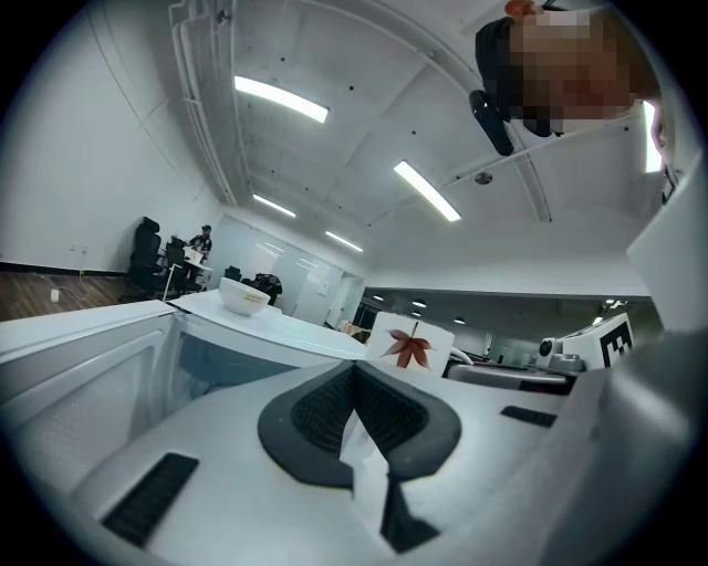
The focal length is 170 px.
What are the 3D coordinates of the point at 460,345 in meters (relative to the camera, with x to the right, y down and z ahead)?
(4.860, 2.947, 6.522)

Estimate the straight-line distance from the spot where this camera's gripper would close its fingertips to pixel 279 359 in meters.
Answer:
0.203

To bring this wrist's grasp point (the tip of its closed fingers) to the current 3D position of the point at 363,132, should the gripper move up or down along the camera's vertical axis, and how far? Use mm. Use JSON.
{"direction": "up", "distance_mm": 2599}

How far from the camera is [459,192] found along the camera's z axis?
2.658 meters

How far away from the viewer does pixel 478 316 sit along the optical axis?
19.640ft

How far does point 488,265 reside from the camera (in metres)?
2.650

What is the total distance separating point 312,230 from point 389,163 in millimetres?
3699

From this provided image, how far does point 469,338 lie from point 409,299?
11.811ft

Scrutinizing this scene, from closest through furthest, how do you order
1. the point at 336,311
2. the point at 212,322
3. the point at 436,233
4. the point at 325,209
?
the point at 212,322
the point at 436,233
the point at 325,209
the point at 336,311

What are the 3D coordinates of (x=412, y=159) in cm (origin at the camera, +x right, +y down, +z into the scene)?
(103.9, -214.1, 248.6)

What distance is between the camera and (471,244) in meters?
3.090

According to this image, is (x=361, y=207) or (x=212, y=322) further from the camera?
(x=361, y=207)

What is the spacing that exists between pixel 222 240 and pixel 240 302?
19.606ft

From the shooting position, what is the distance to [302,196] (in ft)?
14.942

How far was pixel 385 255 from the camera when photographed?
5.720 m

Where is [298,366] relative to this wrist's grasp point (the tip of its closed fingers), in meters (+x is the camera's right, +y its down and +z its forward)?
(-0.102, 0.095, 0.151)

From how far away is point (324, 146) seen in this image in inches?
112.79

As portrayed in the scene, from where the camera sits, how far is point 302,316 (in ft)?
17.556

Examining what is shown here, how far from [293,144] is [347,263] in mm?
4137

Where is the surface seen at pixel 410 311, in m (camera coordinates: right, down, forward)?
(2.670, 1.423, 7.427)

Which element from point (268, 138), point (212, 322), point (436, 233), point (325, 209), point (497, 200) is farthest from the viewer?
point (325, 209)

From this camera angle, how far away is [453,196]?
281.4cm

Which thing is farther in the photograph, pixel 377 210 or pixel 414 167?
pixel 377 210

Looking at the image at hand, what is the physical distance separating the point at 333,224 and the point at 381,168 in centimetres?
326.5

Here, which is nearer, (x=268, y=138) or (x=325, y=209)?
(x=268, y=138)

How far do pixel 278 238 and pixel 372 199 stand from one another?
330.1cm

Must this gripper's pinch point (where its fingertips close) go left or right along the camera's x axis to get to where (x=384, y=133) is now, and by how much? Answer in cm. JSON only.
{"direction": "right", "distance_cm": 50.3}
